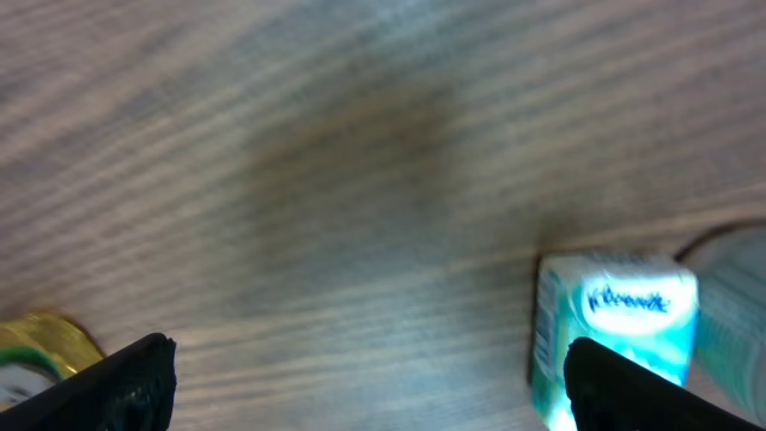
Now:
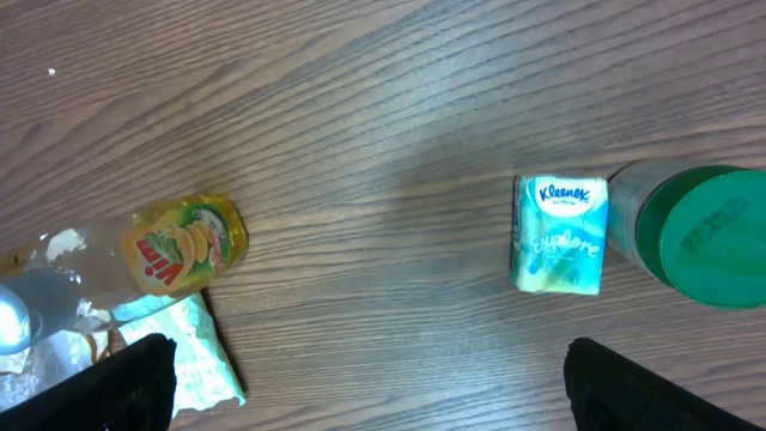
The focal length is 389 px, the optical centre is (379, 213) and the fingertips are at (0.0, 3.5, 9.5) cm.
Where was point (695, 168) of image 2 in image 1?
out of view
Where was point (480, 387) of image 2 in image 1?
out of view
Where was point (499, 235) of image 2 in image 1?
[511, 340]
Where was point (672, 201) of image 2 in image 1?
out of view
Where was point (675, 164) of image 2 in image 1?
out of view
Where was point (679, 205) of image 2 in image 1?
out of view
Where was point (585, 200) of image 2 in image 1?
[664, 311]
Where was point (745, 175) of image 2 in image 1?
out of view
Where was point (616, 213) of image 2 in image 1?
[711, 329]
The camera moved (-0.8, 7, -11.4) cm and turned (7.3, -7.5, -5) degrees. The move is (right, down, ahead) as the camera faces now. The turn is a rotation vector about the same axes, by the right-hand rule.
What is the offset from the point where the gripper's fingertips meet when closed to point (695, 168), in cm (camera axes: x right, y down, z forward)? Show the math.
Match in image 1: out of view, so can't triangulate
Depth by eye ≈ 18.7 cm
Right of the camera ≈ 15.4 cm
Down from the camera ≈ -2.2 cm
Offset = (right, down, depth) - fingertips = (15.4, -2.2, 18.7) - (0.0, 3.5, 9.5) = (15.4, -5.7, 9.2) cm
Would the fingertips close on that exact spot? no
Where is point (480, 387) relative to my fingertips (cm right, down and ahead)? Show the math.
Match in image 1: out of view, so can't triangulate
Depth by eye ≈ 29.7 cm
Right of the camera = (x - centre x) × depth / focal length = (480 - 379) × 29.7 / 389 = 7.7 cm
Down from the camera = (y - centre y) × depth / focal length = (387 - 213) × 29.7 / 389 = 13.3 cm
Offset = (right, down, depth) - fingertips = (7.7, 13.3, 29.7) - (0.0, 3.5, 9.5) = (7.7, 9.8, 20.2) cm
Would the fingertips close on that exact spot? no
